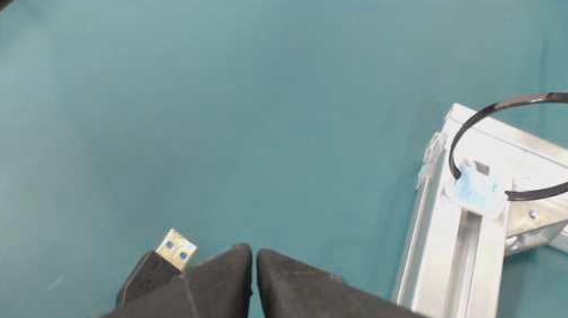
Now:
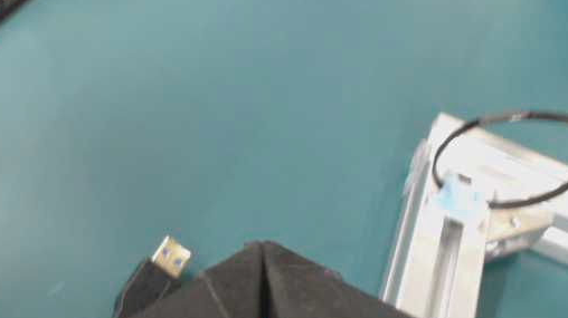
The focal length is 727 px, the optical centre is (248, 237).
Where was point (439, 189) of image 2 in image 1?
[456, 178]
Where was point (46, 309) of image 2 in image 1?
[45, 305]
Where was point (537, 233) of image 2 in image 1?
[556, 228]
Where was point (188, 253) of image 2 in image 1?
[193, 247]
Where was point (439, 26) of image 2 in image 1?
[450, 17]
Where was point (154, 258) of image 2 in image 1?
[159, 251]
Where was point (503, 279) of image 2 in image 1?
[522, 277]
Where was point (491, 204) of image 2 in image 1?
[510, 194]
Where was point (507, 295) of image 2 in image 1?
[526, 291]
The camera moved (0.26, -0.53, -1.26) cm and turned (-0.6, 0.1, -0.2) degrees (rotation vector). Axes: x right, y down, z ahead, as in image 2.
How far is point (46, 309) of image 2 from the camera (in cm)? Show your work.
Match in image 1: (45, 305)
Lens distortion: small
With the camera's turn undone = (45, 305) rotated by (0.6, -0.1, 0.2) degrees = (44, 297)
Shift in y = 297 - 309 = -12 px
Pixels from centre = 297 - 237 = 60 px
Depth = (focal length * move down - pixels from centre * move ahead) / shift = (727 * (-0.53) - 60 * (-1.26)) / (-12) = (-385.31 - (-75.6)) / (-12) = -309.71 / (-12) = 25.8 cm
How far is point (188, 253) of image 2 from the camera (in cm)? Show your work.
Match in image 1: (193, 247)
Lens distortion: small
With the camera's turn undone = (193, 247) rotated by (0.6, -0.1, 0.2) degrees = (192, 239)
Shift in y = 239 - 253 = -14 px
Pixels from centre = 239 - 237 = 2 px
Depth = (focal length * move down - pixels from centre * move ahead) / shift = (727 * (-0.53) - 2 * (-1.26)) / (-14) = (-385.31 - (-2.52)) / (-14) = -382.79 / (-14) = 27.3 cm
